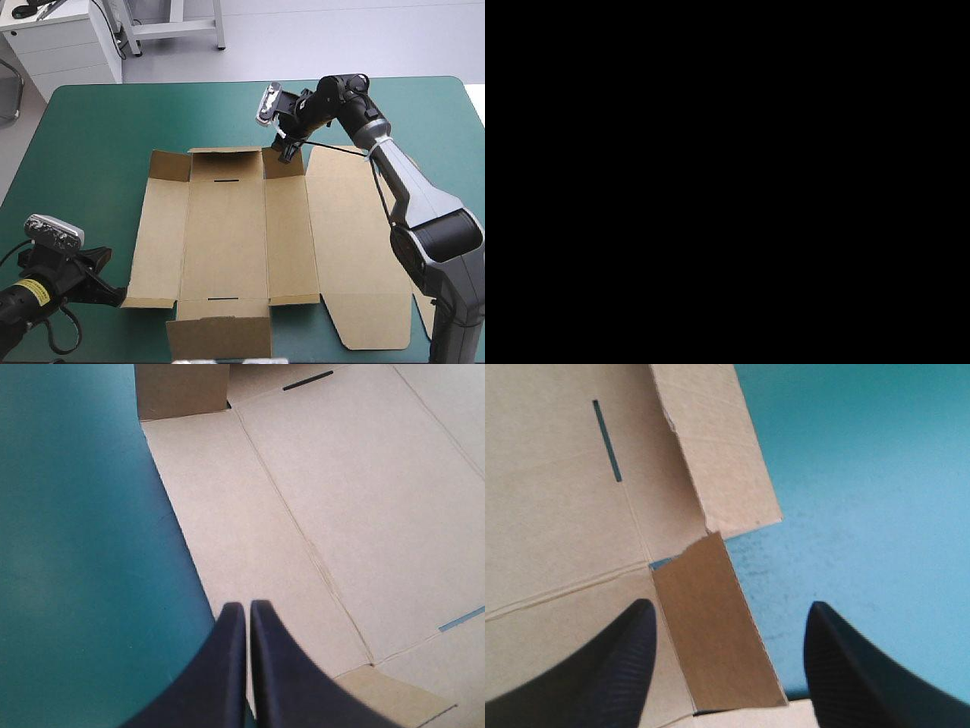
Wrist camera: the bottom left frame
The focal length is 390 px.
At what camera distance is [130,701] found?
292mm

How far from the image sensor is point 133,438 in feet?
1.26

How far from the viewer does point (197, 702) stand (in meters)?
0.07

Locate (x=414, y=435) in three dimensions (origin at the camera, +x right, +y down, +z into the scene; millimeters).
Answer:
(166, -107, 375)

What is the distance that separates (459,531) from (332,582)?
0.12 m

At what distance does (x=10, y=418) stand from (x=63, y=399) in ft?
0.18

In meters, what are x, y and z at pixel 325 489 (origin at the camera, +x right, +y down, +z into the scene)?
(0.076, -0.052, 0.355)

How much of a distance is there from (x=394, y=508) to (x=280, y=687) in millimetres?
306

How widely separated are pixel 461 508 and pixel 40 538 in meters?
0.37

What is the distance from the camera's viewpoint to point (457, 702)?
283 millimetres

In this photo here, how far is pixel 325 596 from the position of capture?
31.7cm

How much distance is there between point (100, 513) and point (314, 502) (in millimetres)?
194

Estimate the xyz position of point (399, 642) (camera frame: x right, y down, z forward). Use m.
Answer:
(0.119, 0.073, 0.301)

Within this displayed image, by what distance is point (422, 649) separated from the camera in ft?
0.98

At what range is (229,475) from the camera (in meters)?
0.36

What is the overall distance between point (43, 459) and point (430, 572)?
36.5cm

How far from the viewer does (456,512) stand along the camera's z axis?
0.34 metres

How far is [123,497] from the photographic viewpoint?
1.175ft
